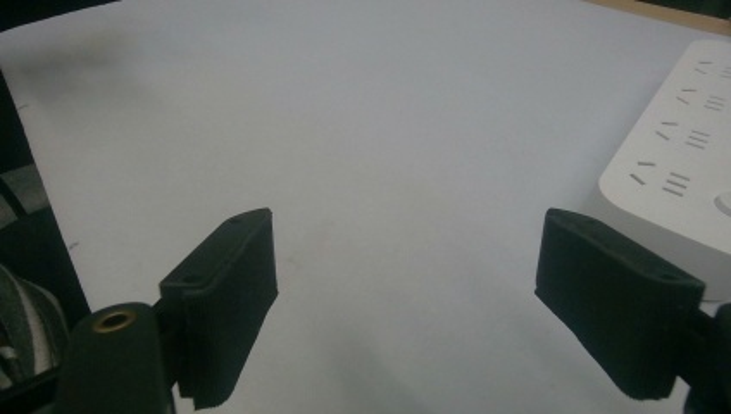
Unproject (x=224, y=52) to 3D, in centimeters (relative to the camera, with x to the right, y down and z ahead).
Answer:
(-13.5, -14.9, 36.0)

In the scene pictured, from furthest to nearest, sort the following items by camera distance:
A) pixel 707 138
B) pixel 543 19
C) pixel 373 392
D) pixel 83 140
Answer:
pixel 543 19, pixel 83 140, pixel 707 138, pixel 373 392

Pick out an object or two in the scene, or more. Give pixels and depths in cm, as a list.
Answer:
- power strip (680,156): 17.5 cm

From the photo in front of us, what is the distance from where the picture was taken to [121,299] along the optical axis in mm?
175

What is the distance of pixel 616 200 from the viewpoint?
0.162m

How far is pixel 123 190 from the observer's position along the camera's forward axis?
9.04 inches

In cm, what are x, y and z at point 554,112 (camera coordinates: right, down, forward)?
(13.2, -6.5, 26.1)

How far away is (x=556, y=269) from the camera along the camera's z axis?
0.290ft

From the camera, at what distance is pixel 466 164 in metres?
0.229

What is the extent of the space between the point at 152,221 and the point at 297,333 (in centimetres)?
11.3

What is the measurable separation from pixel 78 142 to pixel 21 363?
14.7cm

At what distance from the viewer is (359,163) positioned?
23.7 centimetres

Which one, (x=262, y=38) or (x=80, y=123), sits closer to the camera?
(x=80, y=123)

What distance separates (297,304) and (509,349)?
9.2 cm

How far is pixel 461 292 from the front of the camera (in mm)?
170

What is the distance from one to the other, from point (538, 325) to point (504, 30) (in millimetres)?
304

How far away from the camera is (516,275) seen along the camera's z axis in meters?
0.174

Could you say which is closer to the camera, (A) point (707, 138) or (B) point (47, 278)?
(A) point (707, 138)
